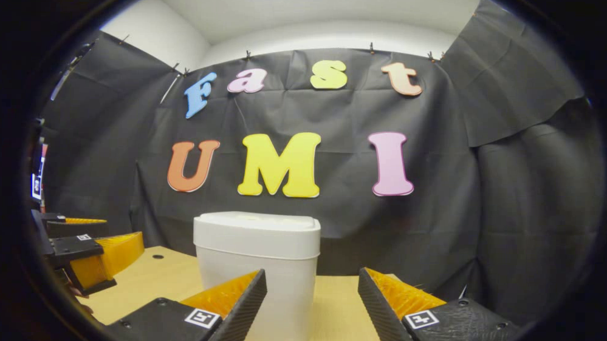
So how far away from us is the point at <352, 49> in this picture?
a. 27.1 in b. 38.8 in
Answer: b
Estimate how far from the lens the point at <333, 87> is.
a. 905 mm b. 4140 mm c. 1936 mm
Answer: a
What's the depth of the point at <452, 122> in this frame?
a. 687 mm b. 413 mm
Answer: a
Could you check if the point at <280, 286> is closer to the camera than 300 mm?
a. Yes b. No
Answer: a
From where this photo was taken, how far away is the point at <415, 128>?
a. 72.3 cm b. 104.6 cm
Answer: a
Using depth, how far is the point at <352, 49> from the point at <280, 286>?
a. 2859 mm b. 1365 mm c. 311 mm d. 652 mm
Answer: b
